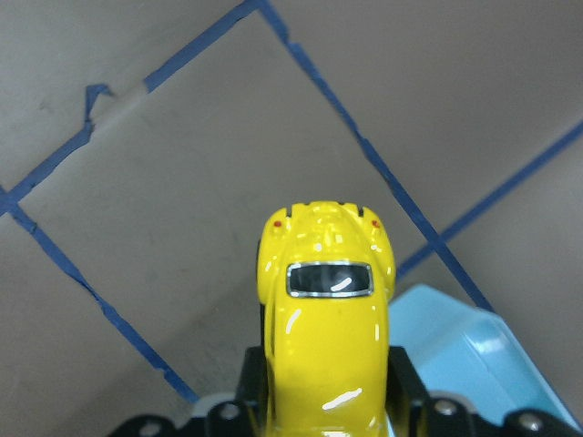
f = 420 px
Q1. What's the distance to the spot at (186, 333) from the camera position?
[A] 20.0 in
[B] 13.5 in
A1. B

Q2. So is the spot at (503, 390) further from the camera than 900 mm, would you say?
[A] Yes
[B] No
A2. B

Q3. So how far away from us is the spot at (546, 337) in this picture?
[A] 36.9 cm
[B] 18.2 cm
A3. A

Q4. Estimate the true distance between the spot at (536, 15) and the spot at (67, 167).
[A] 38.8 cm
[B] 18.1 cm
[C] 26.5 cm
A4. A

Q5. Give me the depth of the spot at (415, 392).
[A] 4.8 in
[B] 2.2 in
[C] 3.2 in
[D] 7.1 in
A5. A

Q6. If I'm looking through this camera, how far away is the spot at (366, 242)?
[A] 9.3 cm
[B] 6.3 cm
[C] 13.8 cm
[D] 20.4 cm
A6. C

